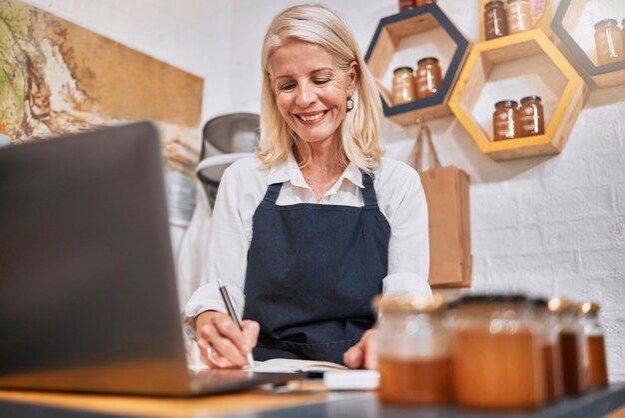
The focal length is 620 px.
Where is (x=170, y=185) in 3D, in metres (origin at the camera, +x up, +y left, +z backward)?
(0.11, 0.66, -2.88)

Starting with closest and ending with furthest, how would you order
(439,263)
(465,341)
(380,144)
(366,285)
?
(465,341)
(366,285)
(439,263)
(380,144)

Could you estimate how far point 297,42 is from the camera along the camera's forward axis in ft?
5.06

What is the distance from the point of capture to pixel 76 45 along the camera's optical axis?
102 inches

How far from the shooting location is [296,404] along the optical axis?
1.88 feet

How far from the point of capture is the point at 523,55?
7.97 ft

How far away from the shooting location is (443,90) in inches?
95.7

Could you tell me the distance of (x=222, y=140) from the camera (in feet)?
9.55

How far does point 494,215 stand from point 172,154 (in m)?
1.48

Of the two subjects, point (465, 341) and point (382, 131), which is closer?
point (465, 341)

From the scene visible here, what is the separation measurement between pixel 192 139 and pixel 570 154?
1743mm

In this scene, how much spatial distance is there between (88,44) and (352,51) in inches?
58.8

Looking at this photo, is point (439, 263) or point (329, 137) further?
point (439, 263)

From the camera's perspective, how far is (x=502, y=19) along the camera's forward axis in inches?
94.1

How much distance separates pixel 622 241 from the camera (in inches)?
84.6

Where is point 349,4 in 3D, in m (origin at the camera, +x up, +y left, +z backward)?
(0.98, -0.18, -2.97)

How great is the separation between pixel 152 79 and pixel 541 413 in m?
2.66

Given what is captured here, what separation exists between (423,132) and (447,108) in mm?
163

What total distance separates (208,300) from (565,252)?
1468mm

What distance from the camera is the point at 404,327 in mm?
602

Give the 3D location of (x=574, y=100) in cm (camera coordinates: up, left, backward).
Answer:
(38, -93, -220)

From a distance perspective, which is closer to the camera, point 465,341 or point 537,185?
point 465,341

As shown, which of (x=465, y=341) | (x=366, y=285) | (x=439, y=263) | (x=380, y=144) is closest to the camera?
(x=465, y=341)
